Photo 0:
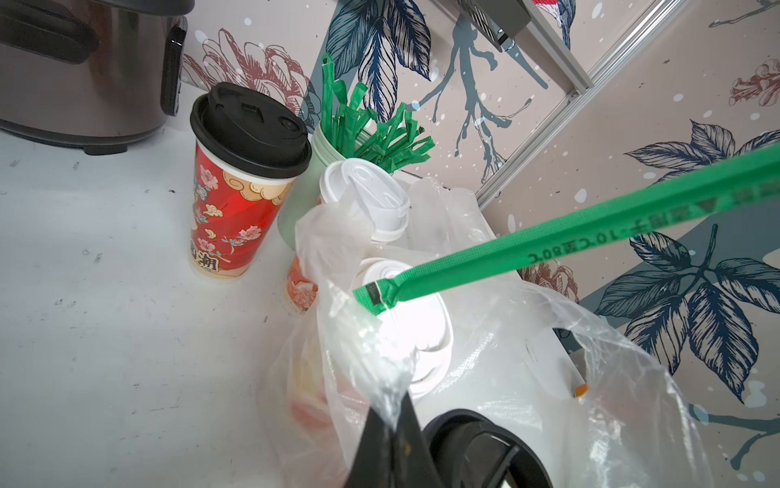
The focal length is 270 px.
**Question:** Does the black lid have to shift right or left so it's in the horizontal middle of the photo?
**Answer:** right

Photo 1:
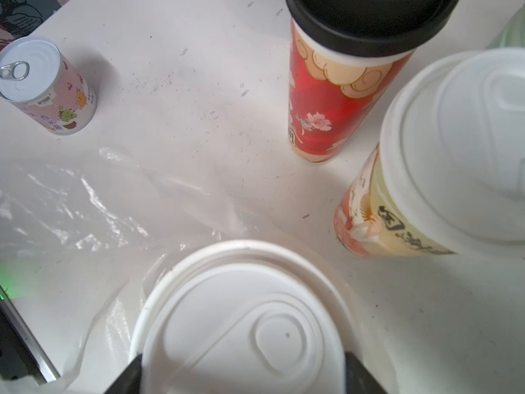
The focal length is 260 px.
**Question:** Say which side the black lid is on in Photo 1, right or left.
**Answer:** right

